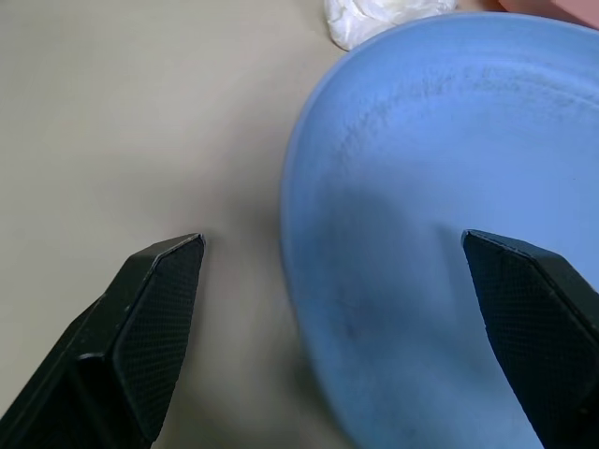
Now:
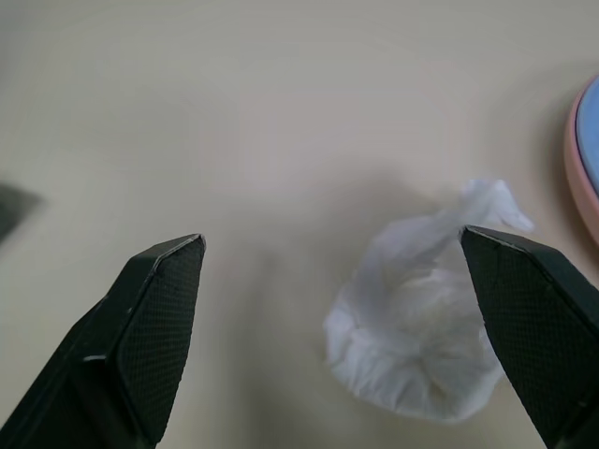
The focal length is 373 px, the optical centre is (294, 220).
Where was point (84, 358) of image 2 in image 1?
on the gripper
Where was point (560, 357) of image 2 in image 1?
on the gripper
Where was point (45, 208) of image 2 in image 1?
out of view
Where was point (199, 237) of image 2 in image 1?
on the gripper
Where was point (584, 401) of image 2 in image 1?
on the gripper
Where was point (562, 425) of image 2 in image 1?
on the gripper
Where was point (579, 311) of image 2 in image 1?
on the gripper
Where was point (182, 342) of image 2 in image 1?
on the gripper
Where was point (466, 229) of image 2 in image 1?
on the gripper
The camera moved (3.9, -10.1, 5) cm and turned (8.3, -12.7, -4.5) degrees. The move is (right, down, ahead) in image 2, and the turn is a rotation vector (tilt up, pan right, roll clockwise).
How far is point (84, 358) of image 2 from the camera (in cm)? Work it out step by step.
In image 1: it moves with the camera, so can't triangulate
Depth ≈ 5.4 cm
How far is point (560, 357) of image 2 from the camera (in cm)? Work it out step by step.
In image 1: it moves with the camera, so can't triangulate
Depth ≈ 6.2 cm
